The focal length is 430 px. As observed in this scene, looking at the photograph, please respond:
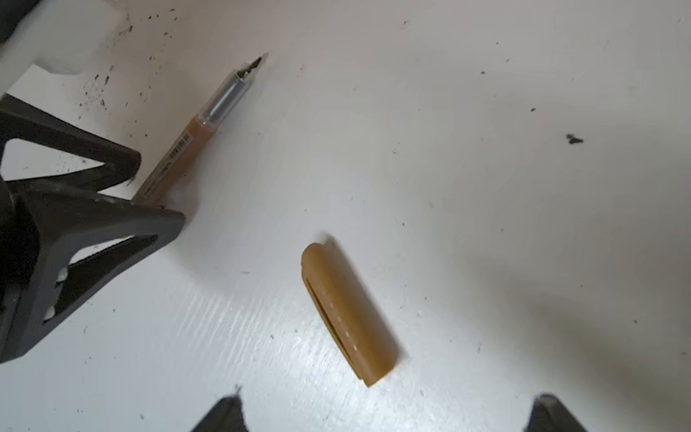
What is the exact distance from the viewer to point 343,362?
187 millimetres

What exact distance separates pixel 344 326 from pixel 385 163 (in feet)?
0.214

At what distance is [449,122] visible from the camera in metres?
0.173

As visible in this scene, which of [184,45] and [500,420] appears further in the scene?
[184,45]

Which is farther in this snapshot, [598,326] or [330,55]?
[330,55]

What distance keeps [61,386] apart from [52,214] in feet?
0.470

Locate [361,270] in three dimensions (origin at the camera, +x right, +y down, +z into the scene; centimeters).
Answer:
(0.8, 2.1, 18.6)

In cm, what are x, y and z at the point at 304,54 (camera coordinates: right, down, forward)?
(-1.9, -7.5, 20.9)

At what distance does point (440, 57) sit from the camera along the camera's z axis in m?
0.177

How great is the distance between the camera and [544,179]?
155 mm

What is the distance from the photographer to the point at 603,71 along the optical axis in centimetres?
14.8

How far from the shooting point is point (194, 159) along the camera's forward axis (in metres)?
0.235

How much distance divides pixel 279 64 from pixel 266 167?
5.0 cm

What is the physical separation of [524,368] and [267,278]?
116 mm

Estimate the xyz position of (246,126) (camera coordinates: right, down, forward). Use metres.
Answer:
(-0.049, -0.043, 0.221)

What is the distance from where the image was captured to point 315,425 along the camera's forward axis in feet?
0.625

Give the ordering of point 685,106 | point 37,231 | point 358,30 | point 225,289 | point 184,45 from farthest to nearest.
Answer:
point 184,45 > point 225,289 > point 358,30 > point 37,231 > point 685,106

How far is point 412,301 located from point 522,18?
11.5 cm

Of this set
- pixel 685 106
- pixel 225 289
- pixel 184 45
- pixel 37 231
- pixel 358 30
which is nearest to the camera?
pixel 685 106

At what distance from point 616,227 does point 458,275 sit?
0.058 metres

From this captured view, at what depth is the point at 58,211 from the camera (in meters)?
0.170

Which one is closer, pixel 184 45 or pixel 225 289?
pixel 225 289

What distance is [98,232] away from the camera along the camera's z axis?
0.596ft
